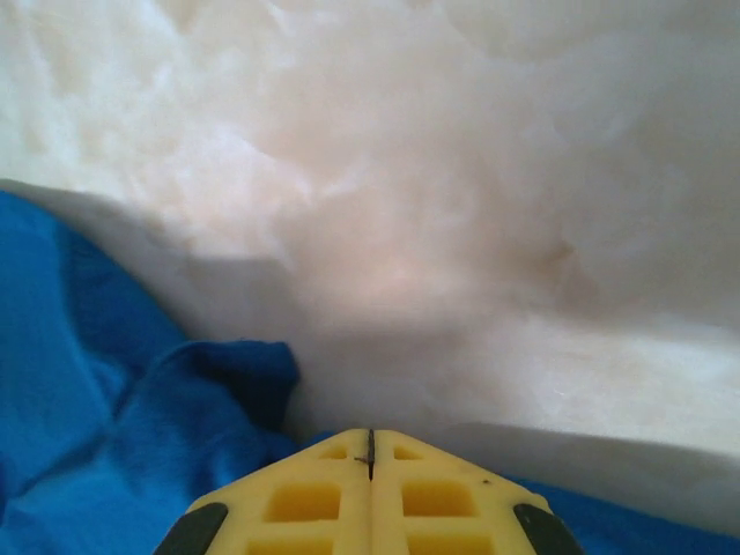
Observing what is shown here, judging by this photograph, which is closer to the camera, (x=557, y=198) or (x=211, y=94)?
(x=557, y=198)

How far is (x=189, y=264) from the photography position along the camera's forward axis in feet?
0.59

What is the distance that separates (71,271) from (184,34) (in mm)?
103

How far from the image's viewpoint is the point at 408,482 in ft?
0.23

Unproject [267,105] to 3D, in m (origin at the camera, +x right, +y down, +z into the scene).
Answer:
(-0.032, -0.056, 0.144)

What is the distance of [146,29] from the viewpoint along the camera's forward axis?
164 mm

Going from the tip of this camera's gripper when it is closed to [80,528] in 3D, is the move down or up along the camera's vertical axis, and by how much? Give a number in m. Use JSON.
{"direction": "down", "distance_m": 0.123}

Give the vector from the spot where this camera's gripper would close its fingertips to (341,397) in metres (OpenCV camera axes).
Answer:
(-0.010, 0.004, 0.061)

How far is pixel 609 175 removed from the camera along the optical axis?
99 mm

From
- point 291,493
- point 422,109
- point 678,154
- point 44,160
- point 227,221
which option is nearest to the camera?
point 291,493

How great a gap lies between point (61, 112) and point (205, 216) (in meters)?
0.10

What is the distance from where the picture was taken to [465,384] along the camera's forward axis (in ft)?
0.42

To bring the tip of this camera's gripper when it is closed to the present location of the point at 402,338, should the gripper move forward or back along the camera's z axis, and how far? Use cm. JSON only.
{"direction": "forward", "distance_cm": 4.3}

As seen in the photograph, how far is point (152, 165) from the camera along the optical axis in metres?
0.18

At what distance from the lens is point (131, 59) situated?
172 mm

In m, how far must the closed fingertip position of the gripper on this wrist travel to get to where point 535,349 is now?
0.05

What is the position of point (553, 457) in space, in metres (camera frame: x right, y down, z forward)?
(0.049, 0.046, 0.120)

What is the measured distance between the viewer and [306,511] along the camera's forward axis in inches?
2.88

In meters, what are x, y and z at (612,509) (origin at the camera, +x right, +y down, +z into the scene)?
(0.060, 0.056, 0.111)

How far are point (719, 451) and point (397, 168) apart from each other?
0.10 metres

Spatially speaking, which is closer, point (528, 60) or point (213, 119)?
point (528, 60)

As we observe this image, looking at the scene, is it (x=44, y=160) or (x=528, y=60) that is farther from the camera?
(x=44, y=160)

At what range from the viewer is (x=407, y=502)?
0.07 metres

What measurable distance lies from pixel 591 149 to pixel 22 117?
259mm

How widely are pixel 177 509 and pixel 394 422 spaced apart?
6.6 centimetres

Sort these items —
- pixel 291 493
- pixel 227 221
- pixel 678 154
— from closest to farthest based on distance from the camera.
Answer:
pixel 291 493
pixel 678 154
pixel 227 221
